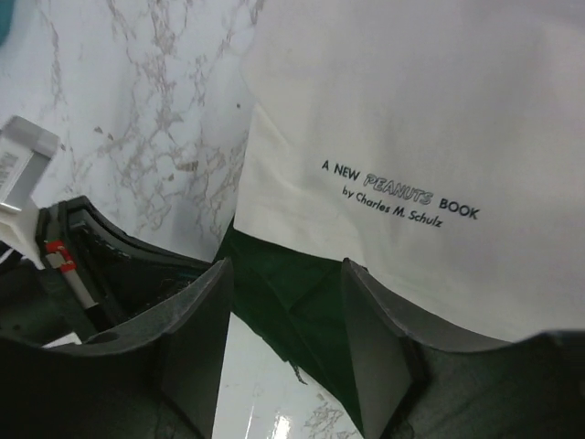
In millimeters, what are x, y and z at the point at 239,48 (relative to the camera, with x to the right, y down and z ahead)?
(-41, -136, 283)

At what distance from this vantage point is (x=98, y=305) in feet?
0.710

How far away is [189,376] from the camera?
84 millimetres

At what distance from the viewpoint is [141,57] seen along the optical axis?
0.331 metres

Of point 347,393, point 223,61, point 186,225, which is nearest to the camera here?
point 347,393

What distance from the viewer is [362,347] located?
10.5 cm

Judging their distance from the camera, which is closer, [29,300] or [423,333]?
[423,333]

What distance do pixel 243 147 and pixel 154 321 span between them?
216mm

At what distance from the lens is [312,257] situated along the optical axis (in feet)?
0.817

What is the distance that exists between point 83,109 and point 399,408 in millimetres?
415

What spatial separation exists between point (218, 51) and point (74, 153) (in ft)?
0.676

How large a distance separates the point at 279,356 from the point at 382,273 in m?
0.119

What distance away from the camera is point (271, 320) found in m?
0.261

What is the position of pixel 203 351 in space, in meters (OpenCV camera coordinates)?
(-0.024, 0.036, 0.098)

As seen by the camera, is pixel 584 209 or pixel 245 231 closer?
pixel 584 209

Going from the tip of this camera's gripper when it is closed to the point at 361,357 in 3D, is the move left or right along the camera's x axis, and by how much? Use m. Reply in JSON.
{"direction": "right", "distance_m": 0.023}

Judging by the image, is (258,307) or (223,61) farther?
(223,61)

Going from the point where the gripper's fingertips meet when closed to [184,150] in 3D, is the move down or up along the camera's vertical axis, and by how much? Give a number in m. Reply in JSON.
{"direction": "up", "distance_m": 0.082}

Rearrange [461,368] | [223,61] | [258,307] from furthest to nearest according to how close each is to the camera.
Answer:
1. [223,61]
2. [258,307]
3. [461,368]

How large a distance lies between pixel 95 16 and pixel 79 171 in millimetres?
157

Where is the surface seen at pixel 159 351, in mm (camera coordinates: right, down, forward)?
(-25, 25, 66)

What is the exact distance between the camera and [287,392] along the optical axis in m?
0.280

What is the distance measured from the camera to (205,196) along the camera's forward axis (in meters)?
0.306

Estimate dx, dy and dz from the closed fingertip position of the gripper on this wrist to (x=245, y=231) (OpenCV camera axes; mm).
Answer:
(-32, -12, 121)

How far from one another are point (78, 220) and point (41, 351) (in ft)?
0.644

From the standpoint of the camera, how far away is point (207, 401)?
0.102 metres

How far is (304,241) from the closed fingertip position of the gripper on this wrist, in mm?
101
